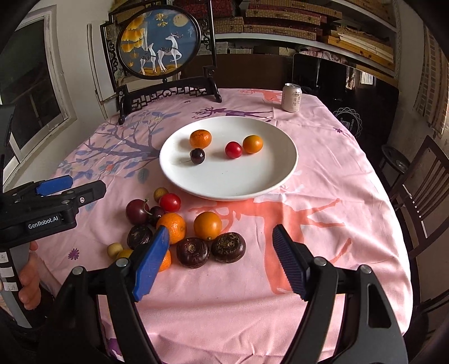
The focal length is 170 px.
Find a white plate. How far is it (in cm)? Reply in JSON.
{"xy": [220, 178], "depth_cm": 29.0}
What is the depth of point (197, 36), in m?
0.445
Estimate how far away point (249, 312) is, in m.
0.144
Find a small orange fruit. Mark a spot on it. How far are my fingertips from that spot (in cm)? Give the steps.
Where the fingertips would meet: pixel (223, 230), depth ≈ 12.9 cm
Small orange fruit: pixel (208, 223), depth ≈ 20.5 cm
Ahead = object depth − fingertip depth = 20.5 − 12.9 = 7.6 cm
Right of the fingertips ≈ -1.8 cm
Down from the fingertips ≈ 1.2 cm
Total distance = √(ahead² + right² + down²) = √(7.6² + (-1.8)² + 1.2²) = 7.9 cm
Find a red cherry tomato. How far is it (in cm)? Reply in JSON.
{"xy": [170, 202], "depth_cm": 24.0}
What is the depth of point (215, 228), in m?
0.204
